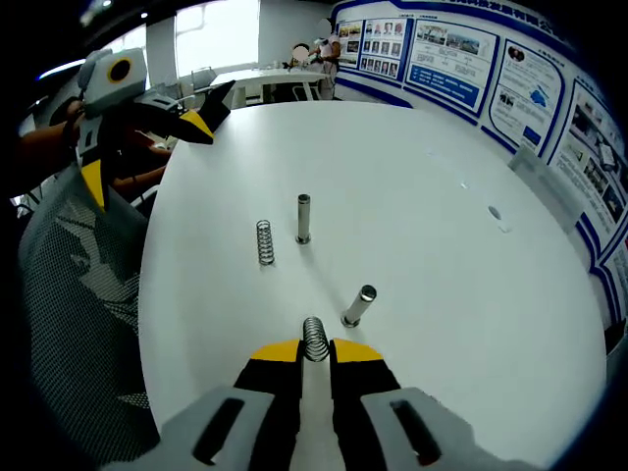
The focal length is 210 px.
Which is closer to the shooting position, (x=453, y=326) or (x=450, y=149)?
(x=453, y=326)

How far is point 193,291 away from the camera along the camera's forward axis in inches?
7.01

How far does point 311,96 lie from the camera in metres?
1.738

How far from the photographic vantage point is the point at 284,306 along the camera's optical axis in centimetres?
18.0

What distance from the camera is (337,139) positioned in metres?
0.413

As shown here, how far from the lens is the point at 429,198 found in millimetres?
304

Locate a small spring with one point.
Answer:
(314,340)

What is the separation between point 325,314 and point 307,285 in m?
0.034

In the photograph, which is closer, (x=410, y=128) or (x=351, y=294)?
(x=351, y=294)

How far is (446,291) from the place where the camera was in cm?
19.8

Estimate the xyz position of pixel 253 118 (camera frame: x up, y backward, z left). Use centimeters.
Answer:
(35.4, -49.9, 18.5)

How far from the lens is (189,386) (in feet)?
0.393

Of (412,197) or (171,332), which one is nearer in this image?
(171,332)

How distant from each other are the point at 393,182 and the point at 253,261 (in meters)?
0.256

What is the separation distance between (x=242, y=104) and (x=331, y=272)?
7.898 ft

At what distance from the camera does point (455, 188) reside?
341 millimetres

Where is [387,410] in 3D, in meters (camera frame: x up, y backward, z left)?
(-0.052, -0.045, -0.021)

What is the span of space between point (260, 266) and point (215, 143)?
352 millimetres
